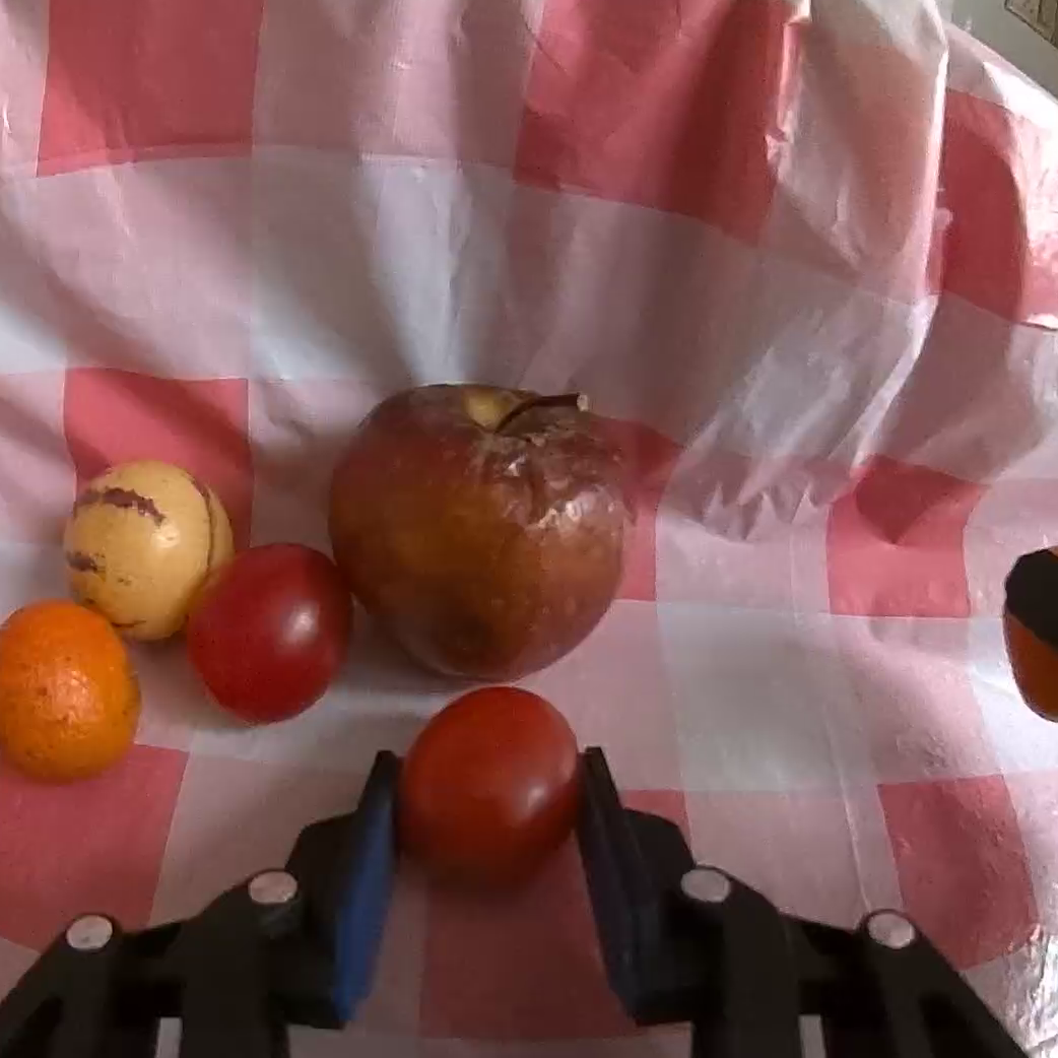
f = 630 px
Q: In a mirror-image copy of this picture, where would the yellow striped fruit at (146,547) be relative to the red tomato at (491,776): right or left?
A) left
B) right
A: B)
Q: From the camera's view, is the claim 'the yellow striped fruit at (146,547) is not right of the wrinkled brown-red apple' mistaken?
A) no
B) yes
A: A)
